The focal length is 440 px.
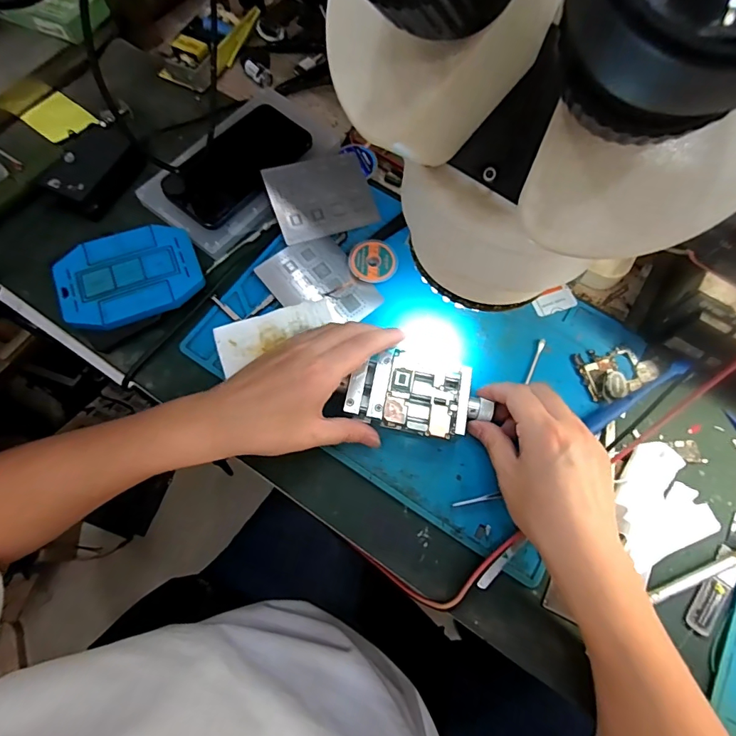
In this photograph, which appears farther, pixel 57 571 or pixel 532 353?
pixel 57 571

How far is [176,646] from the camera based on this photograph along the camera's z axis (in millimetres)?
309

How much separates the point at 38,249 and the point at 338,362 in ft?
1.018

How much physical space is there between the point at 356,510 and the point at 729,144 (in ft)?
1.008

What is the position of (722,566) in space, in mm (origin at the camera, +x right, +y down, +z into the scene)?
(271, 152, 334)

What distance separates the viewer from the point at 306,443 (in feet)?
1.055

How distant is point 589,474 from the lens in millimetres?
288

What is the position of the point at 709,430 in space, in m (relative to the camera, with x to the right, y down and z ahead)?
(0.293, 0.054, 0.376)

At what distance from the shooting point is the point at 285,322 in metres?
0.389

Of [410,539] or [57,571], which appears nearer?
[410,539]

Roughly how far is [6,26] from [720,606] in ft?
2.782

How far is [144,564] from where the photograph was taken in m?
1.001

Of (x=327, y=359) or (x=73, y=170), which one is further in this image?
(x=73, y=170)

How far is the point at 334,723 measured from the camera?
1.055ft

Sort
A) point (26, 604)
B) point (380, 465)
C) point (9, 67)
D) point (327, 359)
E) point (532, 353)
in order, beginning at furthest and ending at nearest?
point (26, 604)
point (9, 67)
point (532, 353)
point (380, 465)
point (327, 359)

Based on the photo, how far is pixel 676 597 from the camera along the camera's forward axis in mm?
329

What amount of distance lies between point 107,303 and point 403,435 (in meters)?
0.275

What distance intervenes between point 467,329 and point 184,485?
2.934 ft

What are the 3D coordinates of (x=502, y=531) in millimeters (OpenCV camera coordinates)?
(104, 126, 338)

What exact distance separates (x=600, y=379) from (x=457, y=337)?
129 mm

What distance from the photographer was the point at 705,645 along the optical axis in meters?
0.317

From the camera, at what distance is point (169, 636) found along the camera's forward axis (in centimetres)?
31.8

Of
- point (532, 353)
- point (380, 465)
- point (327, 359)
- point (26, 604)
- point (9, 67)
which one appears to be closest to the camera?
point (327, 359)
